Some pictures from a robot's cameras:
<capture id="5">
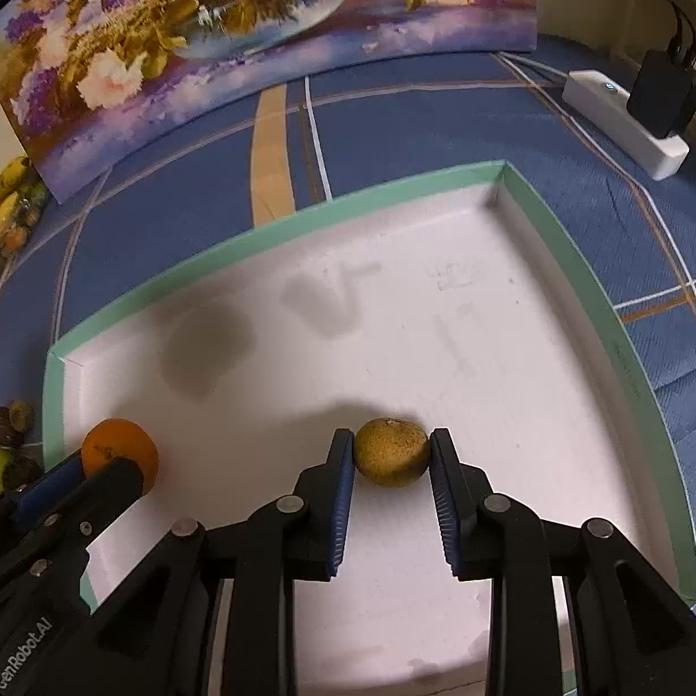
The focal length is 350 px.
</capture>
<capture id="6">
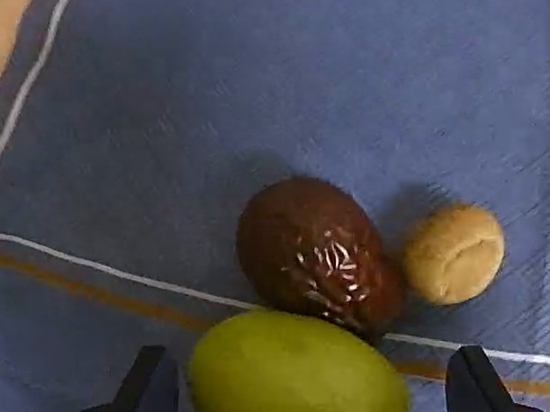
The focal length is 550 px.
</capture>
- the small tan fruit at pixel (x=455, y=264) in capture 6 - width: 2.6 centimetres
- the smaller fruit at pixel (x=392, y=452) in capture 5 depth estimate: 10.8 centimetres
